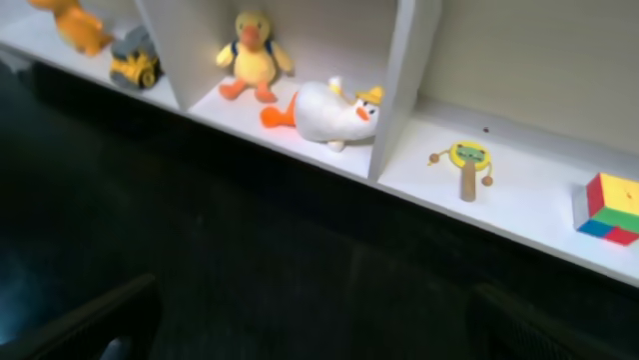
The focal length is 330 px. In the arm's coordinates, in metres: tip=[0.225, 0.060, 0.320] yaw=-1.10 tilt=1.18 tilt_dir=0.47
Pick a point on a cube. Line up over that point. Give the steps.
Cube: at (607, 207)
Where the gripper would land: below the picture
Offset right in the picture ~ 0.296 m
Offset up in the picture ~ 0.161 m
Picture right, in the arm's axes = (cos(yaw), sin(yaw)) = (cos(-1.10), sin(-1.10)) = (0.454, -0.891)
Picture up, in the arm's axes = (-sin(yaw), cos(yaw)) = (0.891, 0.454)
Move = offset right * picture right + offset up * picture up = 0.296 * (0.454, -0.891) + 0.161 * (0.891, 0.454) = (0.278, -0.191) m
Target = tip + move = (0.225, 0.060) + (0.278, -0.191) = (0.503, -0.131) m
Length of the move = sqrt(0.278**2 + (-0.191)**2) = 0.337 m
Lined up before moving (within 0.02 m)? 0.337 >= 0.02, so no
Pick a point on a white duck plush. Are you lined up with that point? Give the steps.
White duck plush: at (325, 111)
Where the gripper would land: below the picture
Offset right in the picture ~ 0.004 m
Offset up in the picture ~ 0.290 m
Picture right, in the arm's axes = (cos(yaw), sin(yaw)) = (cos(-1.10), sin(-1.10)) = (0.454, -0.891)
Picture up, in the arm's axes = (-sin(yaw), cos(yaw)) = (0.891, 0.454)
Move = offset right * picture right + offset up * picture up = 0.004 * (0.454, -0.891) + 0.290 * (0.891, 0.454) = (0.260, 0.128) m
Target = tip + move = (0.225, 0.060) + (0.260, 0.128) = (0.485, 0.188) m
Length of the move = sqrt(0.260**2 + 0.128**2) = 0.290 m
Lined up (within 0.02 m)? 0.290 >= 0.02, so no
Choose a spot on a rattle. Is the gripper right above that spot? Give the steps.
Rattle: at (464, 165)
Where the gripper would land: below the picture
Offset right in the picture ~ 0.187 m
Offset up in the picture ~ 0.252 m
Picture right, in the arm's axes = (cos(yaw), sin(yaw)) = (cos(-1.10), sin(-1.10)) = (0.454, -0.891)
Picture up, in the arm's axes = (-sin(yaw), cos(yaw)) = (0.891, 0.454)
Move = offset right * picture right + offset up * picture up = 0.187 * (0.454, -0.891) + 0.252 * (0.891, 0.454) = (0.309, -0.052) m
Target = tip + move = (0.225, 0.060) + (0.309, -0.052) = (0.534, 0.008) m
Length of the move = sqrt(0.309**2 + (-0.052)**2) = 0.313 m
Lined up (within 0.02 m)? 0.313 >= 0.02, so no
